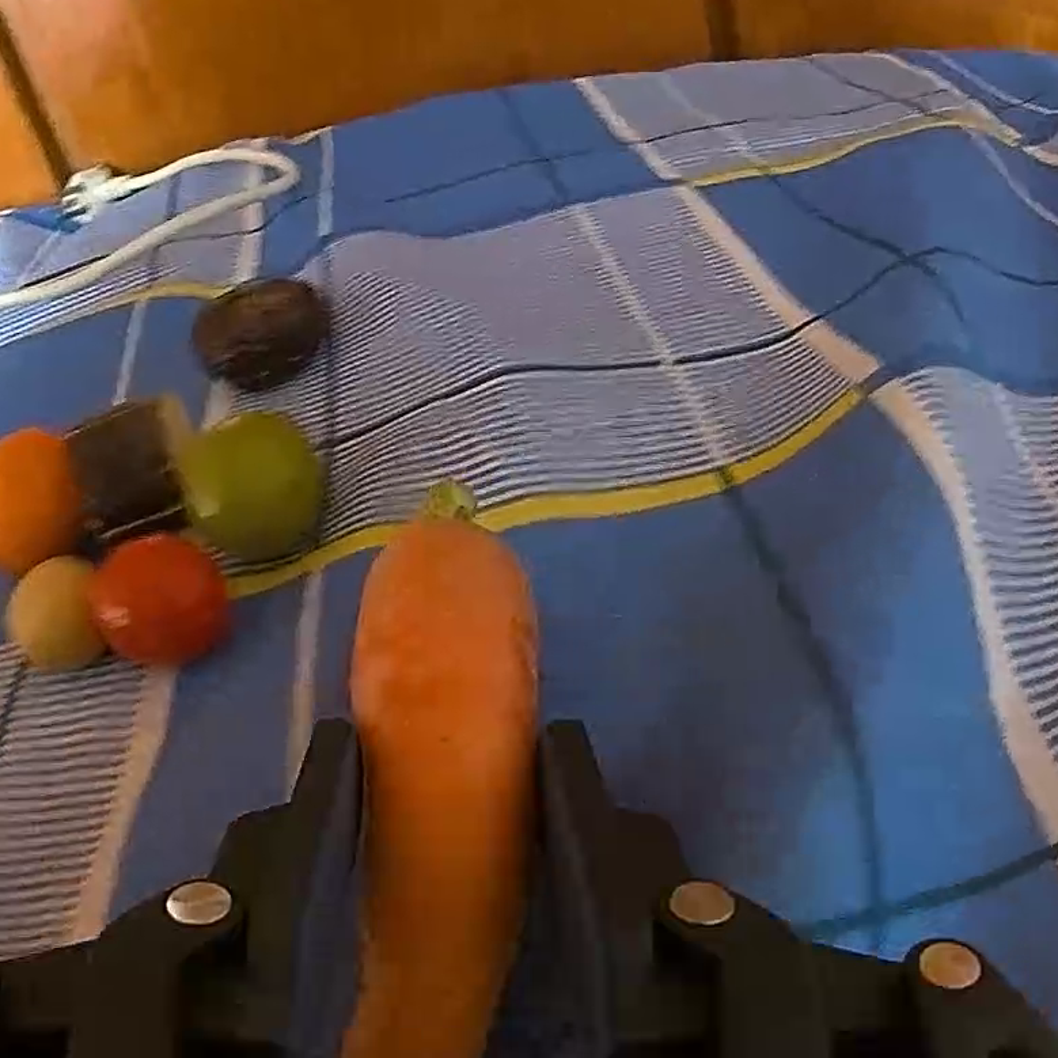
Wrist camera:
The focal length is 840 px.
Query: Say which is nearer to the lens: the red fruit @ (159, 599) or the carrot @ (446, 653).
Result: carrot
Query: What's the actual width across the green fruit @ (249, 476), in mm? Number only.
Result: 32
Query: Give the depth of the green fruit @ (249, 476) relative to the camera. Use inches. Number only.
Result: 7.0
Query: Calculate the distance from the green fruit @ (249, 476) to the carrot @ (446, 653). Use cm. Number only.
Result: 8.0
